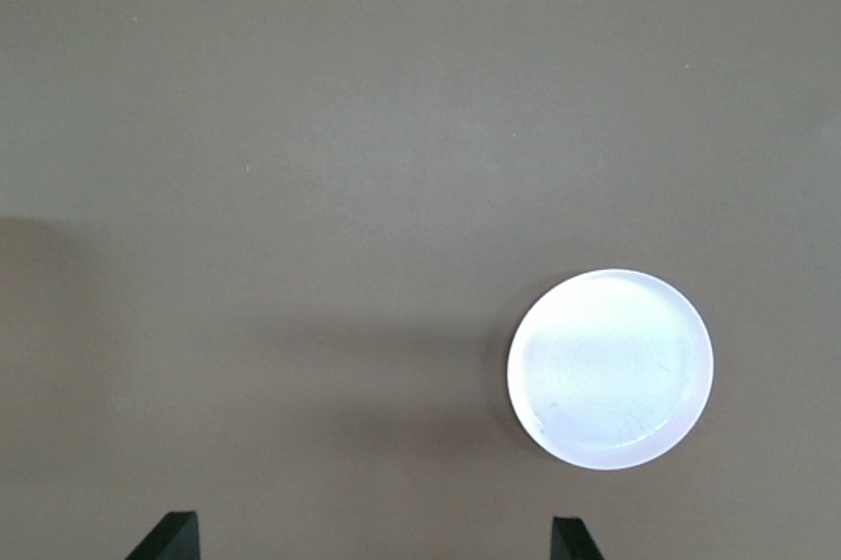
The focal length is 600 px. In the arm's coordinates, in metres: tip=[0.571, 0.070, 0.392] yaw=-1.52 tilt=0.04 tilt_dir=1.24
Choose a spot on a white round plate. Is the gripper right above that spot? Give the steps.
White round plate: pixel (610, 356)
Spot straight below the gripper: (418, 333)
Error right in the image ≈ 0.176 m
Error up in the image ≈ -0.022 m
Image right, in the arm's axes = (cos(yaw), sin(yaw)) = (cos(-1.52), sin(-1.52)) = (0.051, -0.999)
Image up, in the arm's axes = (-sin(yaw), cos(yaw)) = (0.999, 0.051)
Move = error right × image right + error up × image up = 0.176 × (0.051, -0.999) + (-0.022) × (0.999, 0.051) = (-0.013, -0.177) m
Target = tip + move = (0.571, 0.070) + (-0.013, -0.177) = (0.558, -0.107) m
Distance to move = √((-0.013)² + (-0.177)²) = 0.177 m
Lined up (within 0.02 m)? 0.177 ≥ 0.02, so no
